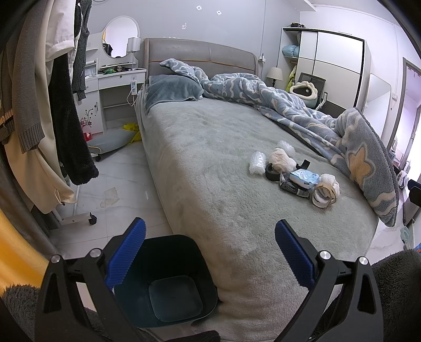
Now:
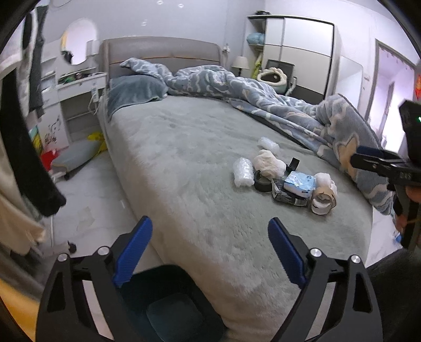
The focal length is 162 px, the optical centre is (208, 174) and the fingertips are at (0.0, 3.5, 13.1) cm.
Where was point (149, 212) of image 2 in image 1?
[175, 189]
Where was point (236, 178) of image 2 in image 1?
[251, 165]
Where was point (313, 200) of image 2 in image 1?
[314, 193]
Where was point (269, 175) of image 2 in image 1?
[280, 168]
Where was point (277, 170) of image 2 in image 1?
[287, 165]
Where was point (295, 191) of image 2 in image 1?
[298, 182]
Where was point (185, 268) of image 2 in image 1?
[195, 237]
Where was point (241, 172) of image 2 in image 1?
[255, 161]
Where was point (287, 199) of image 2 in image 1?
[291, 188]
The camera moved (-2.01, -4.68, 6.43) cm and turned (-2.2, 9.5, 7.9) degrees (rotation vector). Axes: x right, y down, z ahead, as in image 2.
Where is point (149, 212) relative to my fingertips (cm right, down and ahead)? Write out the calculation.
Match in image 1: (175, 189)
Lens distortion: too large to triangulate
Estimated depth: about 35.3 cm
Right of the camera: about -13.8 cm
Down from the camera: about 8.8 cm
From the fingertips = (right, down, depth) - fingertips = (-13.8, 8.8, 35.3) - (0.0, 3.5, 13.1) = (-13.8, 5.3, 22.2) cm
Between the fingers? no
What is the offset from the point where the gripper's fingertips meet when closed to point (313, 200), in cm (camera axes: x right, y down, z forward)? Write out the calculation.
Match in image 1: (314, 193)
Lens distortion: noticeable, but triangulation still works here
With the camera's turn undone = (314, 193) rotated by (2.2, -9.5, -7.9) degrees = (280, 174)
Disparity in x = 280 - 313 = -33 px
Pixels from centre = 280 - 208 = 72 px
Depth = (focal length * move right - pixels from centre * move ahead) / disparity = (162 * (-2.01) - 72 * 6.43) / (-33) = (-325.62 - 462.96) / (-33) = -788.58 / (-33) = 23.9 cm
Right of the camera: about 18.3 cm
Down from the camera: about 4.6 cm
From the fingertips = (right, down, depth) - fingertips = (18.3, 4.6, 23.9) - (0.0, 3.5, 13.1) = (18.3, 1.1, 10.8) cm
Between the fingers? no
